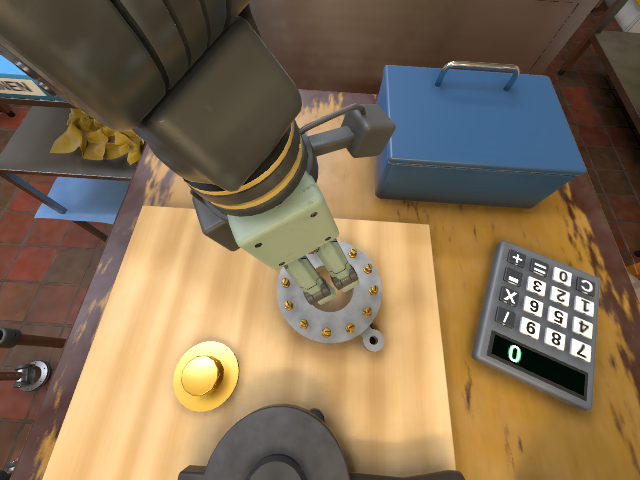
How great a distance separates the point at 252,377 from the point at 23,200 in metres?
1.597

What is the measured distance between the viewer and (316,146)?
0.166 metres

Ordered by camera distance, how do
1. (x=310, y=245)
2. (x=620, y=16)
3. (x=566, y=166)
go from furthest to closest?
(x=620, y=16)
(x=566, y=166)
(x=310, y=245)

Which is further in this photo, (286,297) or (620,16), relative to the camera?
(620,16)

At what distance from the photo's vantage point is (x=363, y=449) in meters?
0.305

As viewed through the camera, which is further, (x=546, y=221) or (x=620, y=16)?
(x=620, y=16)

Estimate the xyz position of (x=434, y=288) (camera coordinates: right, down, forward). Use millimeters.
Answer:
(151, 64, 380)

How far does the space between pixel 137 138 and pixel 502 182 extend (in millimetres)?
818

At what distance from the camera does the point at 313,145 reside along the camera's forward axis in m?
0.166

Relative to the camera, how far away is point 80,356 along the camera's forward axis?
13.58 inches

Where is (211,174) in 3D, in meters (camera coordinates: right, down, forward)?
(-0.041, -0.024, 0.108)

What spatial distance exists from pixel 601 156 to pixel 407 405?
1.888 meters

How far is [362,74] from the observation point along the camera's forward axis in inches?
31.64

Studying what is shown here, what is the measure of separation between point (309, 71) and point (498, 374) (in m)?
0.819

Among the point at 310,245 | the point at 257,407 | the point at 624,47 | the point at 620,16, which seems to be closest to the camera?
the point at 310,245

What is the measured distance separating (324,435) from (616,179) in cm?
192.5

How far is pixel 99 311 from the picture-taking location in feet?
1.204

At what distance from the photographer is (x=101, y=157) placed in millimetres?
721

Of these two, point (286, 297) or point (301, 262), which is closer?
point (301, 262)

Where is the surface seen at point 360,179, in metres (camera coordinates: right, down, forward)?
(0.065, -0.098, 0.464)

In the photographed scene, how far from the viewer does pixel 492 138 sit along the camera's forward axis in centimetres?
37.8

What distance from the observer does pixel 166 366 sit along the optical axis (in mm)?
332

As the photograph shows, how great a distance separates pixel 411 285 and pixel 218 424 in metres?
0.278
